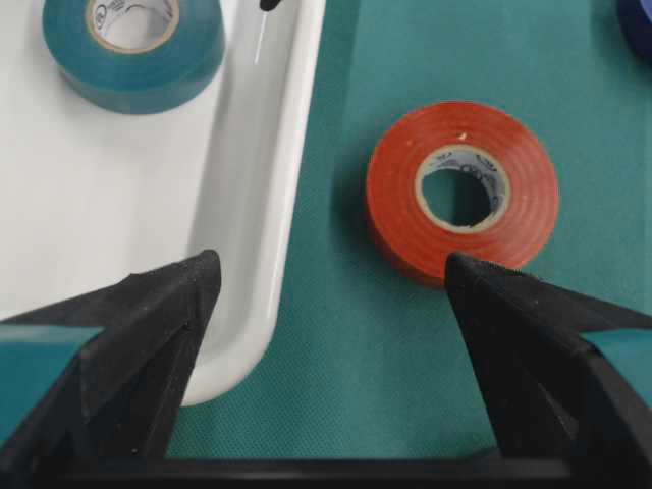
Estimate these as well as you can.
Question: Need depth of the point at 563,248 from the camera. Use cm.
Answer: 26.2

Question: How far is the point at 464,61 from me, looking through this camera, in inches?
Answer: 11.2

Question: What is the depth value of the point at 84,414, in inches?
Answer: 3.9

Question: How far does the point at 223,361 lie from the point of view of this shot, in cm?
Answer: 20.5

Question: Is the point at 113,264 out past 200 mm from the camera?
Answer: Yes.

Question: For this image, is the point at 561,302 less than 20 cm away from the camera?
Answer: Yes.

